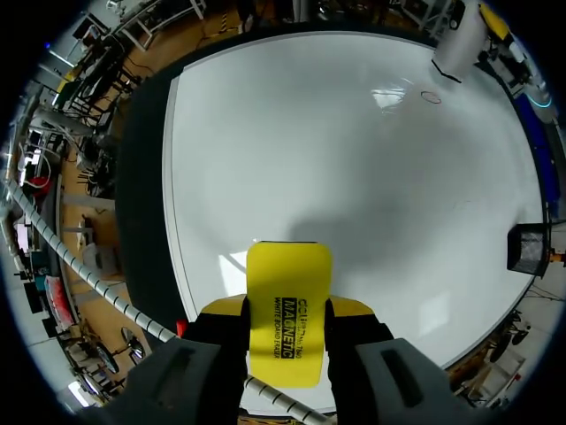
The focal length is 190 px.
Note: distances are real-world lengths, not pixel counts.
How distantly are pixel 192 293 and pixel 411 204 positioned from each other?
0.262 m

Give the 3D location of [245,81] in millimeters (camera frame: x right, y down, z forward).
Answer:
(-55, -175, 192)

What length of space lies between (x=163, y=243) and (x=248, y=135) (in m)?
0.164

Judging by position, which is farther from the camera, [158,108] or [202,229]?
[158,108]

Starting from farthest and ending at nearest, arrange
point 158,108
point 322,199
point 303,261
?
point 158,108 → point 322,199 → point 303,261

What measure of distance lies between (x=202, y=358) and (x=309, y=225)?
14.5 cm

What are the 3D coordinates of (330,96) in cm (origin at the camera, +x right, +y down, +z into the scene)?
(5.0, -14.0, 18.0)

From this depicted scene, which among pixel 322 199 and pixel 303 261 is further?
pixel 322 199

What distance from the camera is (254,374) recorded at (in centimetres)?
8.4

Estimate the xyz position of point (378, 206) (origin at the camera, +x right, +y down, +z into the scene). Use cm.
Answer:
(9.1, -1.0, 16.9)

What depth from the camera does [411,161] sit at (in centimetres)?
16.8

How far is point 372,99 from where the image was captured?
175mm

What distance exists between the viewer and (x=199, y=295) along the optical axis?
0.594 feet

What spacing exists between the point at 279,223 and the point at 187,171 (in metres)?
0.126

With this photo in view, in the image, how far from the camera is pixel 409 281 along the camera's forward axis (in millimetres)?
161

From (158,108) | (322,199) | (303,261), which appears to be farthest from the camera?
(158,108)

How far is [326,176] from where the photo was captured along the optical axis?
17.6 centimetres

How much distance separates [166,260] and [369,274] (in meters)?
0.230

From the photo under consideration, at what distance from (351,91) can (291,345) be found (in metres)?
0.252

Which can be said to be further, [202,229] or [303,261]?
[202,229]

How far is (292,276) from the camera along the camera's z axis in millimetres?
94

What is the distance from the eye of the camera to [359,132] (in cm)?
17.5

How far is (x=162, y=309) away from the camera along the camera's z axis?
0.613ft
